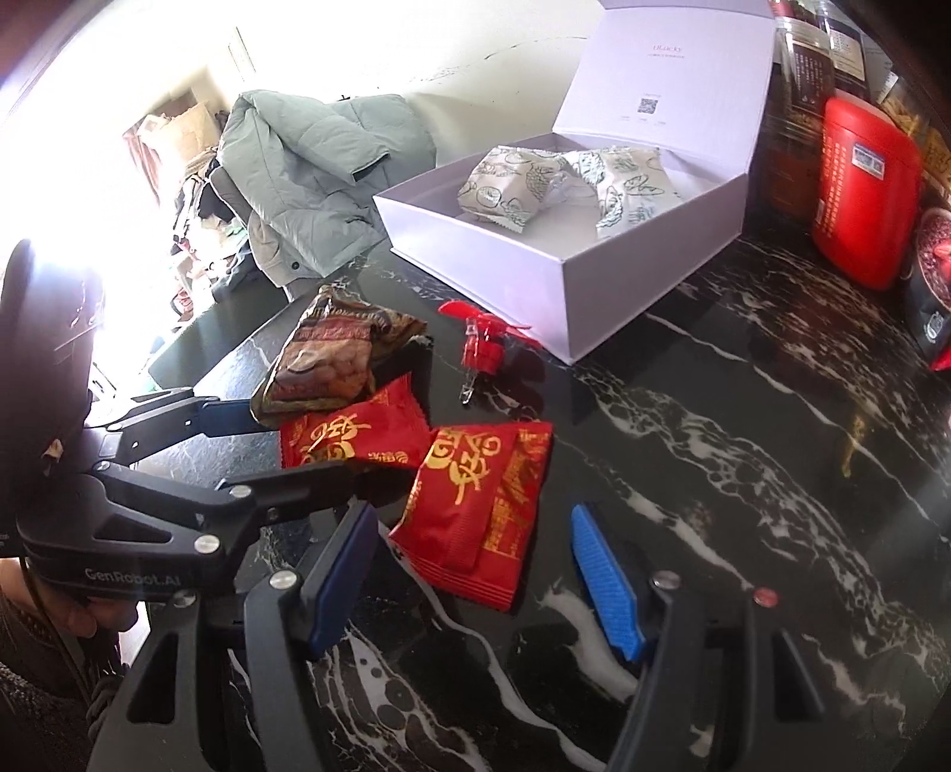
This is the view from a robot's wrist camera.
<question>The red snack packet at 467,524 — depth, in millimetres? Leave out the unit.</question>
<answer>118</answer>
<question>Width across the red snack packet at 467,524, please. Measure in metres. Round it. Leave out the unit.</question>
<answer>0.05</answer>
